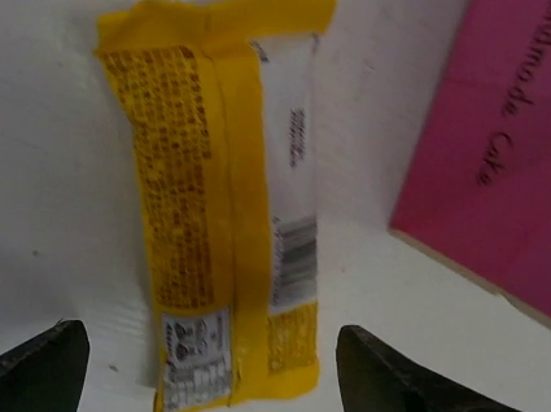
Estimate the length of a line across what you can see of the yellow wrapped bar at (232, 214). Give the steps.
Real span ≈ 12.6 cm
Edges: (213, 2), (249, 401)
Span in the image = √((249 − 213)² + (401 − 2)²) = 401 px
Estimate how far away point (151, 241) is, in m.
0.144
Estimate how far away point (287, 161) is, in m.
0.145
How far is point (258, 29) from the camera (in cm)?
13.0
